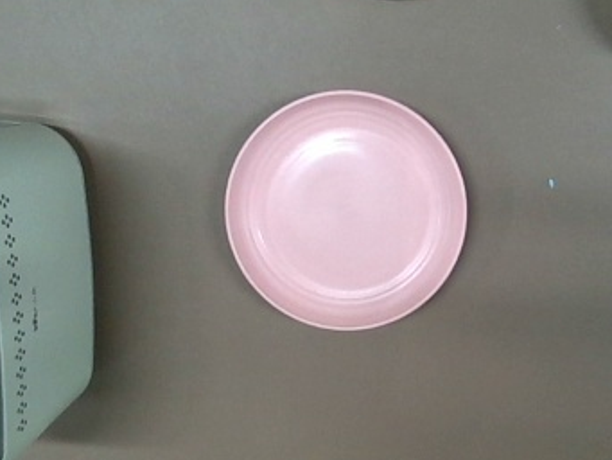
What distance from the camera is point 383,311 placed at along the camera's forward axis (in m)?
0.597

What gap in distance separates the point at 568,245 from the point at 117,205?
390mm

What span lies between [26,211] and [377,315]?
0.943 ft

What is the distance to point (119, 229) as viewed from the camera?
0.621 meters

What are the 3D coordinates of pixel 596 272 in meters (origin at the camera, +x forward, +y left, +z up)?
(0.580, -0.251, -0.036)

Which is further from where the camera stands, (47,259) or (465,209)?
(465,209)

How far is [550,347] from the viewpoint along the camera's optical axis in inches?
23.47

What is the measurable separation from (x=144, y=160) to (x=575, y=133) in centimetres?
36.4

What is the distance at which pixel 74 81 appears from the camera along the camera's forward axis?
1.973 feet

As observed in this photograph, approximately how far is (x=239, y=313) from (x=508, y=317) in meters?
0.238

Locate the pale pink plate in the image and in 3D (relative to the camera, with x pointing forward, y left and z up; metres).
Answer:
(347, 209), at (0.592, -0.036, 0.017)

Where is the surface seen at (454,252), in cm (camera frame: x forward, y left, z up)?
(57.7, -12.5, -1.9)

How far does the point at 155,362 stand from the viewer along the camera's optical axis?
0.639 metres

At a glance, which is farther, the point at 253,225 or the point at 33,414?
the point at 253,225

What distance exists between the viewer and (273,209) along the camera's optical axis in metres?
0.597

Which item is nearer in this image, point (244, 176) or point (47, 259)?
point (47, 259)

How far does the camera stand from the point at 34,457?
2.186ft

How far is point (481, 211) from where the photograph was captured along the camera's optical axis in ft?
1.917
